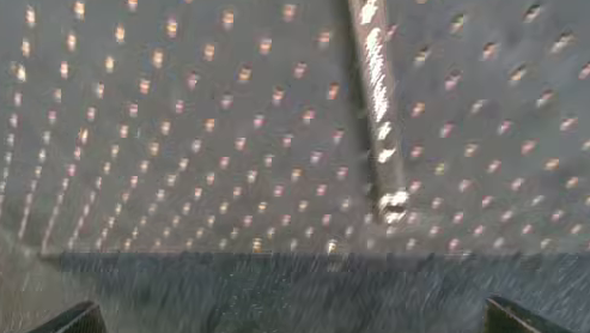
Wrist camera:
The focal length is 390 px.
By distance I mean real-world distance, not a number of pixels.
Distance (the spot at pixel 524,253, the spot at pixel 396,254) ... 7.8 cm.
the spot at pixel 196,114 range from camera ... 20.1 cm.
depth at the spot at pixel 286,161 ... 21.7 cm.
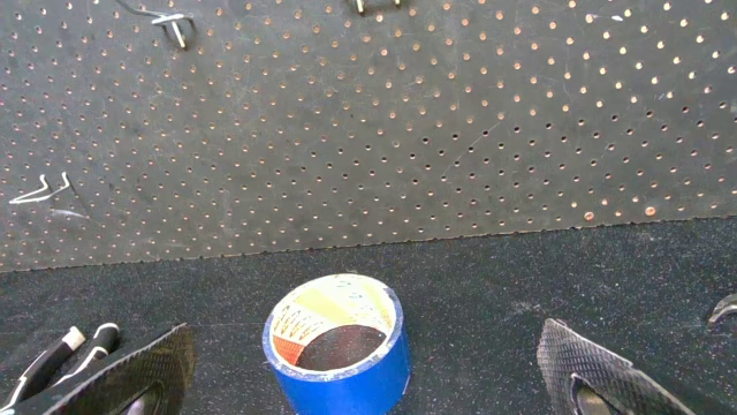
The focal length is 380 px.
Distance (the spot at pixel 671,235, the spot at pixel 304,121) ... 33.7 cm.
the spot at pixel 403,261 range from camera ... 36.0 cm.
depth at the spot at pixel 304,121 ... 33.6 cm.
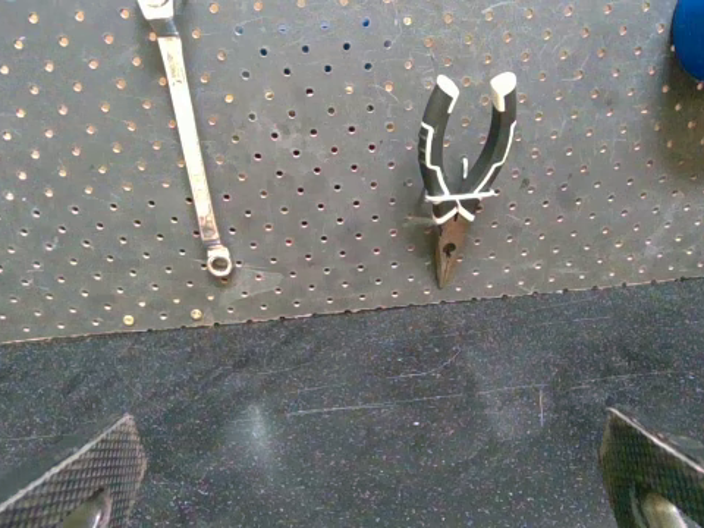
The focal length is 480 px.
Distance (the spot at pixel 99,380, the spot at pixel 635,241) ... 41.9 cm.
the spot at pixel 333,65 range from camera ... 30.1 cm.
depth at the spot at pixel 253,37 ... 29.1 cm.
